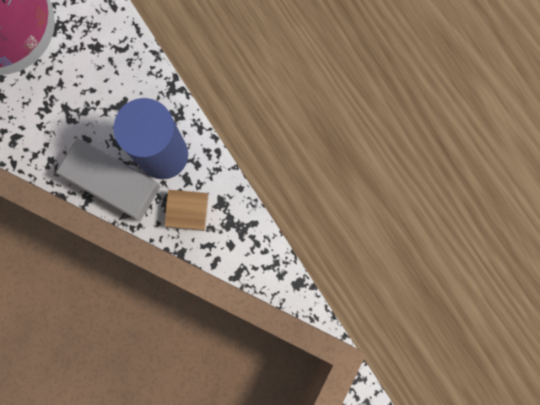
> delta depth pixel 373,348 vs the block @ 186,210, in cm? Reply in plain English.
Behind the block @ 186,210, at a greater camera distance, sits pixel 373,348, by 74.3 cm.
> Less than 61 cm from the camera: is that where the cylinder @ 151,137 is?
Yes.
> how far between the cylinder @ 151,137 and the block @ 186,210
Report lengths in cm. Reply in plain English.
Between the cylinder @ 151,137 and the block @ 186,210, the distance is 7.5 cm.
> Which lies at the greater depth: pixel 332,348 or pixel 164,388? Reply in plain English.
Given pixel 332,348 and pixel 164,388, the farther one from the lens is pixel 164,388.
> What distance is there between pixel 332,348 and pixel 133,332, in cm? Reply in plain English.
Measured in 3D, the distance from pixel 332,348 to pixel 133,332 is 13.2 cm.
> Tell me the distance between pixel 78,198 and pixel 310,364. Report lengths in cm. Reply in plain English.
distance from pixel 78,198 to pixel 310,364 is roughly 17.0 cm
> Give me the direct distance from pixel 99,267 to pixel 373,348. Report lengths in cm. Reply in plain English.
Pixel 99,267 and pixel 373,348 sit about 80.1 cm from each other.
